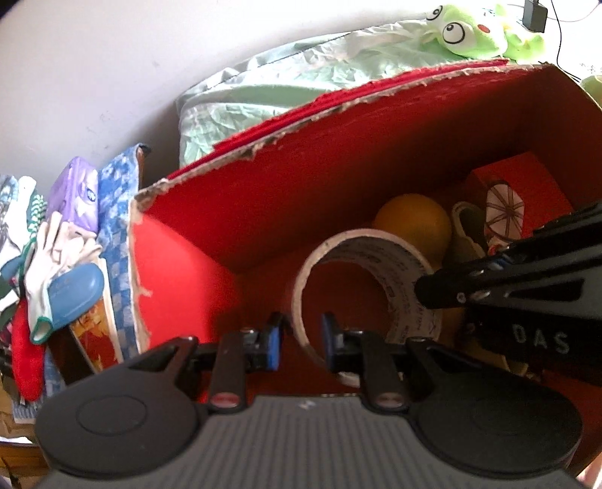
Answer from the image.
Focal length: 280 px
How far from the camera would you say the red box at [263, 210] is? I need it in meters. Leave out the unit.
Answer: 0.167
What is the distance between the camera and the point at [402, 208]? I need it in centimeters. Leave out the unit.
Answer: 17.1
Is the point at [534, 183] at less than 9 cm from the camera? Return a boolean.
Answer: false
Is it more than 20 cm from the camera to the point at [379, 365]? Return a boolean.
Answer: false
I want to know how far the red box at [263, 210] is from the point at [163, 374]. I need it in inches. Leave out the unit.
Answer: 4.7
